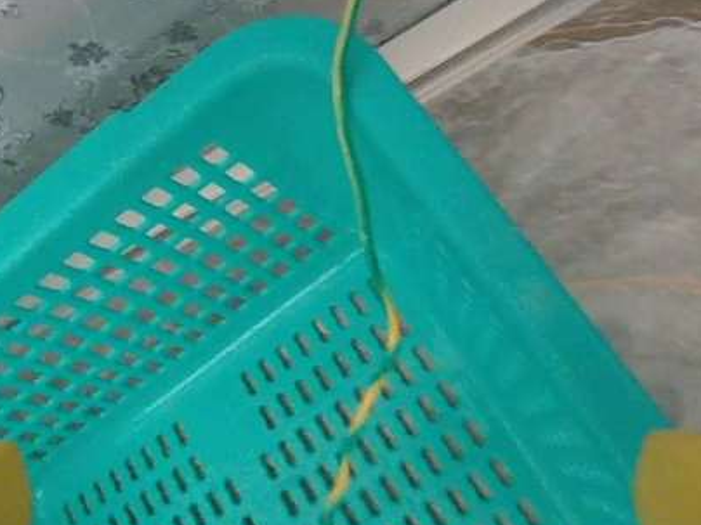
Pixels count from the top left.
Operator: What's the z-distance of the surface at (389, 236) from the camera? Roughly is fine. Answer in a sentence.
Robot: I'd say 240 mm.
Operator: how far between the surface at (389, 236) and the surface at (203, 139)
Roughly is fine. Answer in a sentence.
Robot: I get 82 mm.
Operator: Depth of the surface at (569, 219) from the viewer? Roughly is fine. Answer in a sentence.
Robot: That's 241 mm.
Operator: Is the surface at (290, 101) or the surface at (471, 49) the nearer one? Answer in a sentence.
Robot: The surface at (290, 101) is the nearer one.
Operator: What's the range from the camera to the surface at (170, 248)? Roughly is fine. Tell me briefly.
Robot: 215 mm from the camera.
Operator: Estimate depth: the surface at (203, 139). Roughly is fine. Tell me briefly.
Robot: Approximately 183 mm.
Operator: Give the depth of the surface at (160, 78) relative to the camera. Roughly is fine. Answer in a sentence.
Robot: The camera is 247 mm from the surface at (160, 78).
